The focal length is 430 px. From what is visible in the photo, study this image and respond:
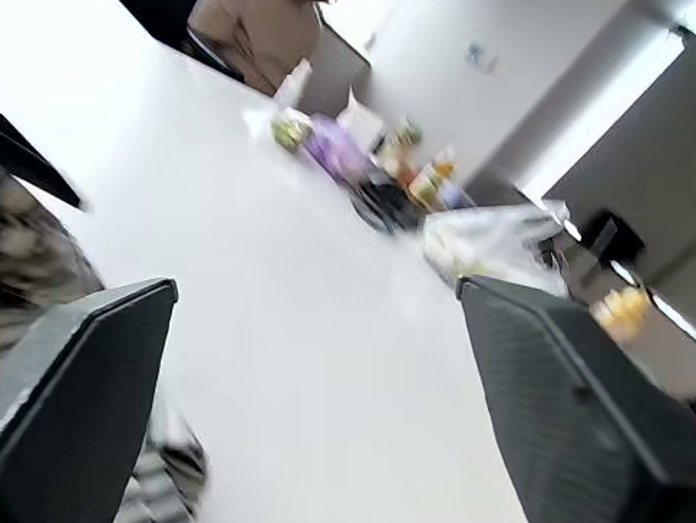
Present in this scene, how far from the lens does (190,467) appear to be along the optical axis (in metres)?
0.200

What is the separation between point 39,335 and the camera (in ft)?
0.214

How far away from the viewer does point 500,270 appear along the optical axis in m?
0.790

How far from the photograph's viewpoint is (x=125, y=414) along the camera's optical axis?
0.078 m

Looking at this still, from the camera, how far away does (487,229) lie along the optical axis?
0.781 meters

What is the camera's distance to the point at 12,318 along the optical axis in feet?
0.598

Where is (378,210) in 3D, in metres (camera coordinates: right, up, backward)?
(0.057, 0.097, -0.832)

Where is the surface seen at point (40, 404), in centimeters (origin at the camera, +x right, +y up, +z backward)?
(-4.0, -1.9, -5.5)

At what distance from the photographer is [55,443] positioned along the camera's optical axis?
0.058m

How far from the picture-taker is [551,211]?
748 millimetres

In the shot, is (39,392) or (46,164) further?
(46,164)

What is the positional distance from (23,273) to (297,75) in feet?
2.558

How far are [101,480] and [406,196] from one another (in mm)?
861

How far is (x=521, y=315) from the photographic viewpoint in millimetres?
76

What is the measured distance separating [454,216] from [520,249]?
5.20 inches

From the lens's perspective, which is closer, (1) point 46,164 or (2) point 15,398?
(2) point 15,398

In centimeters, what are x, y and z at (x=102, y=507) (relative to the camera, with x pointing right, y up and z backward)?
(-4.0, -4.0, -6.9)

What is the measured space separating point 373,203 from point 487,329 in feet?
2.511

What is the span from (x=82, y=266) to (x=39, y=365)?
0.184 m
